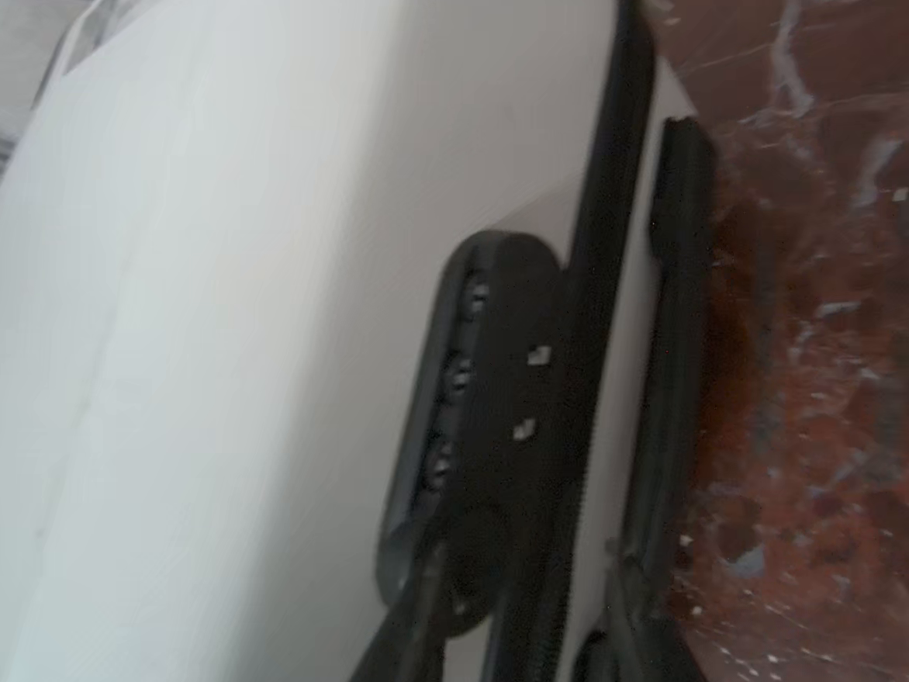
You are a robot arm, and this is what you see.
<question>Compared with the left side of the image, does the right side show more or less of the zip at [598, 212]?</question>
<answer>more</answer>
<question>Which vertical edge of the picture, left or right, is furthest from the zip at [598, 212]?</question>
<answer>left</answer>
